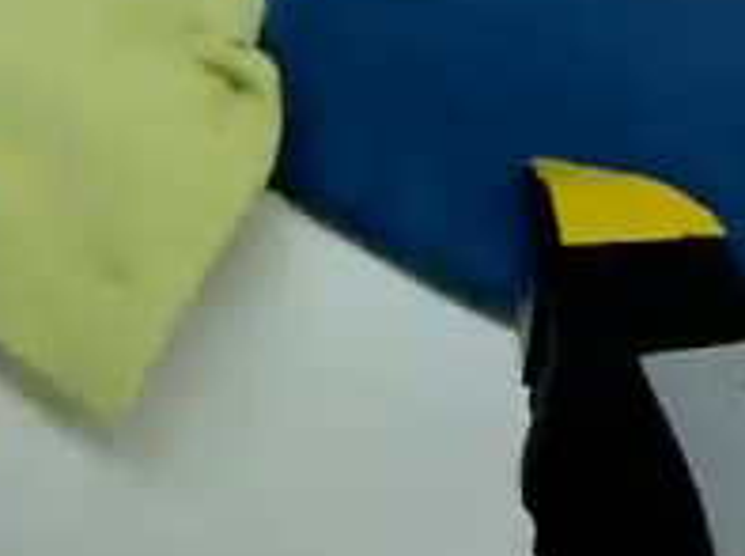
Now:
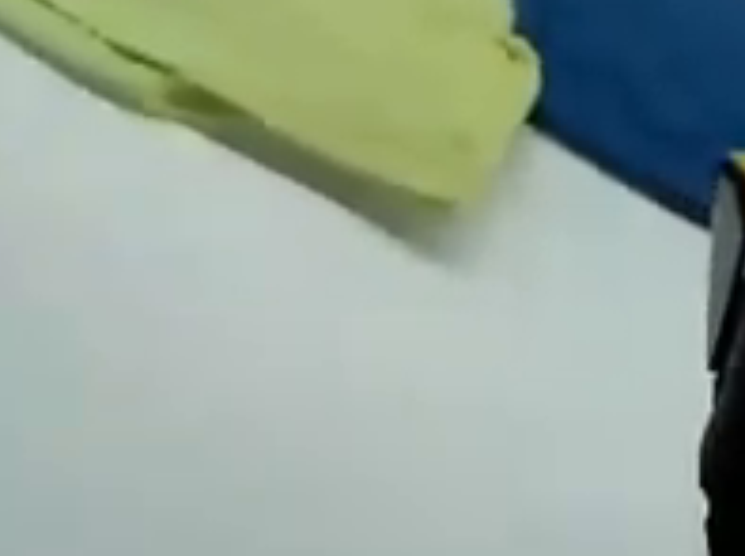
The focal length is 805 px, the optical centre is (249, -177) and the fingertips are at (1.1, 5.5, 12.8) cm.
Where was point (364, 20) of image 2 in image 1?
[11, 38]
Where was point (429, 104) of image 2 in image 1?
[54, 195]
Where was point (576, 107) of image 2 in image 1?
[361, 151]
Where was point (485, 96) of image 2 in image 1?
[173, 172]
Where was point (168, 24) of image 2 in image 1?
out of view
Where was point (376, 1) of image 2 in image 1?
[51, 3]
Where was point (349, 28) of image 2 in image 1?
out of view
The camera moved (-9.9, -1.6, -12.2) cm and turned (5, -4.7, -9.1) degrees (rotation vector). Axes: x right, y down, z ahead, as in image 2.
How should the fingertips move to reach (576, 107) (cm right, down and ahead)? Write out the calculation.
Same point in image 1: (361, 151)
Lens distortion: too large to triangulate
Depth by eye ≈ 27.0 cm
Right of the camera ≈ 12.2 cm
Down from the camera ≈ 10.6 cm
From the fingertips = (right, down, depth) − fingertips = (12.2, 10.6, 27.0) − (1.1, 5.5, 12.8) = (11.1, 5.1, 14.2) cm
Would the fingertips close on that exact spot? no
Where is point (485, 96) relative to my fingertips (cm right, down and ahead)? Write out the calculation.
Same point in image 1: (173, 172)
Lens distortion: too large to triangulate
Depth by eye ≈ 26.0 cm
Right of the camera ≈ 8.2 cm
Down from the camera ≈ 9.5 cm
From the fingertips = (right, down, depth) − fingertips = (8.2, 9.5, 26.0) − (1.1, 5.5, 12.8) = (7.1, 4.0, 13.2) cm
Would the fingertips close on that exact spot? no
